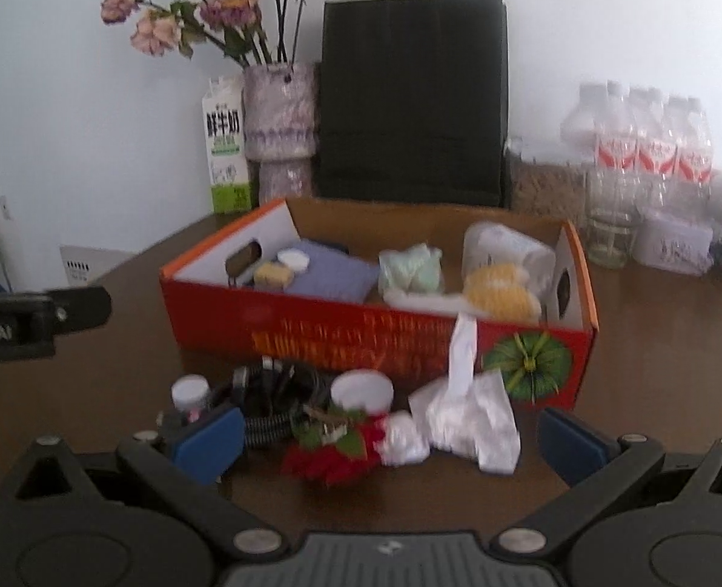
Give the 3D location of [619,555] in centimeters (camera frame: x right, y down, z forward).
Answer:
(3.4, 3.6, 4.6)

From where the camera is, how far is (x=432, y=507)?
226mm

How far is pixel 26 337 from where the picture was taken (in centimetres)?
13.5

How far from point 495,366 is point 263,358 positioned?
0.159 meters

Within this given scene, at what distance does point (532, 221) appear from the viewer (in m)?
0.445

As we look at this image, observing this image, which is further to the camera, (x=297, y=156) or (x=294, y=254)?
(x=297, y=156)

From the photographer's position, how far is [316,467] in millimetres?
219

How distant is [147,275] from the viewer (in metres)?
0.530

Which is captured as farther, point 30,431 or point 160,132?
point 160,132

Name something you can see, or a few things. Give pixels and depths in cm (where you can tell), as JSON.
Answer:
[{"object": "black coiled cable", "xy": [270, 398]}, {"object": "yellow plush", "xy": [500, 292], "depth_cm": 31.3}, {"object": "white jar", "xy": [362, 389], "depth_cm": 29.7}, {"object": "glass", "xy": [609, 235]}, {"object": "crumpled white wrapper", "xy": [473, 411], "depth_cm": 25.2}, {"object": "orange cardboard box", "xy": [367, 338], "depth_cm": 29.8}]

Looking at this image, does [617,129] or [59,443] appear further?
[617,129]

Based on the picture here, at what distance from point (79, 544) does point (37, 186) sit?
1.485 m

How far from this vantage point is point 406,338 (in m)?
0.289

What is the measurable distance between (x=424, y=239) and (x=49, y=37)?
117.6 centimetres

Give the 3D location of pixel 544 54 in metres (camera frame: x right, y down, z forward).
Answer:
(0.259, -0.347, 0.545)

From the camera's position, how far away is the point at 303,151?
64.3cm

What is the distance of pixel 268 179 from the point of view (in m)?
0.682

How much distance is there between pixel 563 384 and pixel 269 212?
36.2 centimetres
